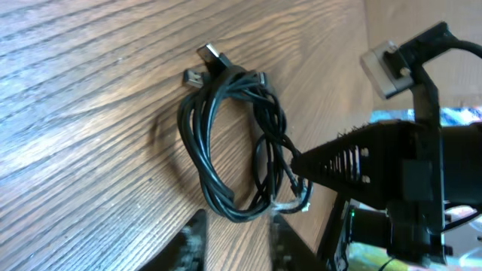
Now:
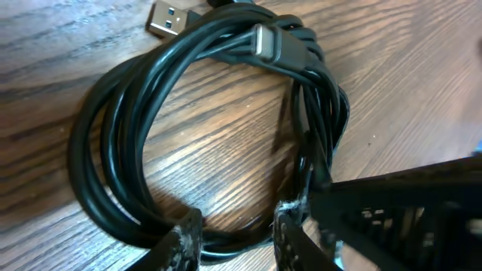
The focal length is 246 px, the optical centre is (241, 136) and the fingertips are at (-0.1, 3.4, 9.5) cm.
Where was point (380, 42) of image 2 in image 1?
[283, 61]
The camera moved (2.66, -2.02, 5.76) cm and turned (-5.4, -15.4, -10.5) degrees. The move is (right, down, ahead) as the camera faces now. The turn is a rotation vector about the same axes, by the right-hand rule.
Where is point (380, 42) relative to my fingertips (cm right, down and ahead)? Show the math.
In image 1: (283, 61)
Lens distortion: small
Without the rotation = (283, 61) rotated by (5.4, 15.4, 10.5) degrees = (376, 43)
Disparity in x = 376 - 380 = -4 px, too small to triangulate
Depth by eye ≈ 21.0 cm
Right of the camera ≈ 12.0 cm
Down from the camera ≈ -8.1 cm
From the fingertips = (right, down, depth) - fingertips = (12.0, -8.1, 21.0) - (-0.1, 3.4, 9.5) = (12.1, -11.5, 11.5) cm
Would the fingertips close on that exact spot? no
